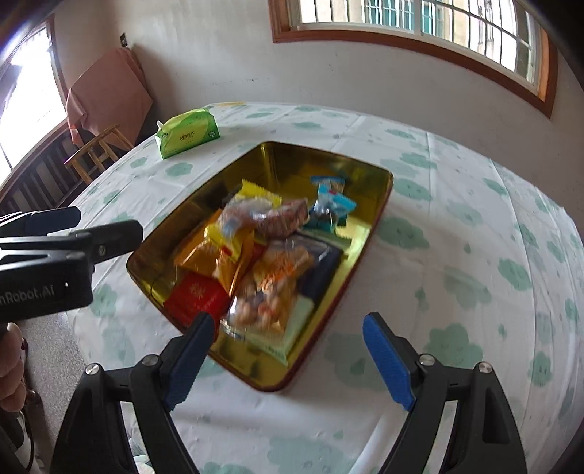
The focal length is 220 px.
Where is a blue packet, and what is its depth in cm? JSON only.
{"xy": [330, 208], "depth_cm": 21.5}
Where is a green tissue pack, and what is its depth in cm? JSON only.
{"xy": [188, 135], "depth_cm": 37.9}
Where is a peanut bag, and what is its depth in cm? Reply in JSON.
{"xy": [270, 288], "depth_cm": 15.3}
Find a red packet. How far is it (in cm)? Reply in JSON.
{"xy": [197, 297], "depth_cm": 17.8}
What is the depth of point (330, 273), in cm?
18.6
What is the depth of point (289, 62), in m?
0.922
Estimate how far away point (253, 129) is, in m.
0.424
